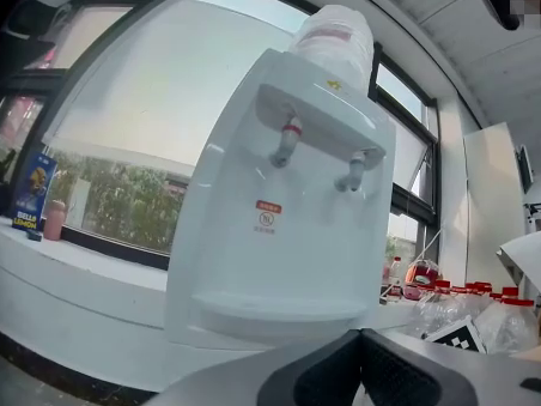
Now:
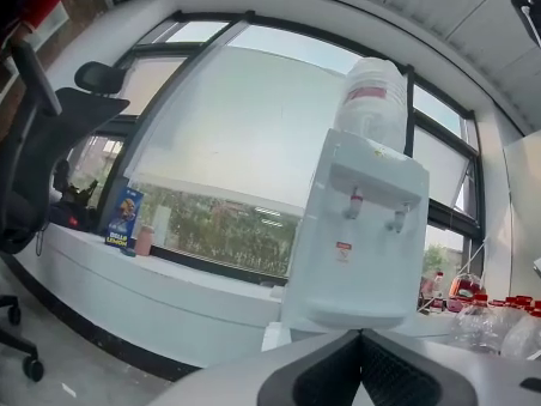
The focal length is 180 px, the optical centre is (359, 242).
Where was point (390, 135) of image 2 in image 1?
[350, 80]
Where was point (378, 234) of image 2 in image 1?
[324, 194]
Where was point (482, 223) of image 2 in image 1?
[438, 209]
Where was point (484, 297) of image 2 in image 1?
[445, 283]
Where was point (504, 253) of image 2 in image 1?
[460, 240]
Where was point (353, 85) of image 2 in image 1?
[312, 28]
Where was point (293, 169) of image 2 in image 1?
hidden
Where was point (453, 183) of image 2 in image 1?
[410, 167]
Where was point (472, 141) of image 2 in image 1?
[432, 128]
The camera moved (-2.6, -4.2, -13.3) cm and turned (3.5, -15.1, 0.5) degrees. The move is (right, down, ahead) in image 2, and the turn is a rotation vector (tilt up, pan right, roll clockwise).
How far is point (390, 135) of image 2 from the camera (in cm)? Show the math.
Same point in image 1: (350, 80)
Lens distortion: too large to triangulate
Depth: about 48.8 cm
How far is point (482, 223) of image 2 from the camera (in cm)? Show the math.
Same point in image 1: (438, 209)
Lens distortion: too large to triangulate
Depth: about 142.7 cm
